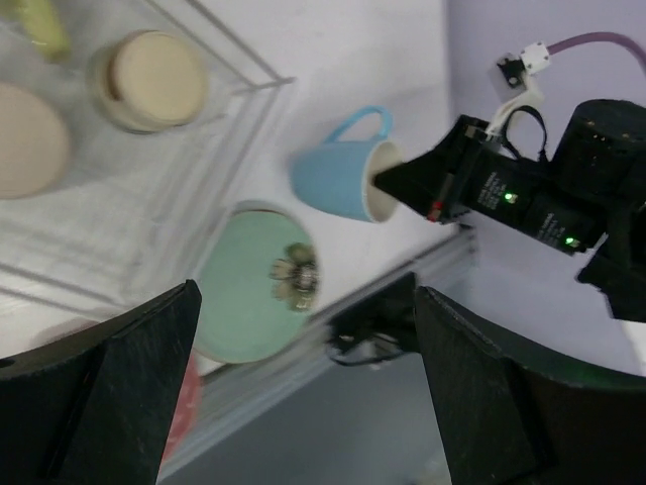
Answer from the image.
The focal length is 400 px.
Q1. If a reach ended at the light-blue cup @ (333, 174) instead of the beige cup @ (148, 81), which way must the arm go to fix it, right or left?
A1. Left

Q2. Assuming grippers parked at each side edge of the image and the closer one picks things up, will the left gripper pick up the beige cup @ (148, 81)?
A2. Yes

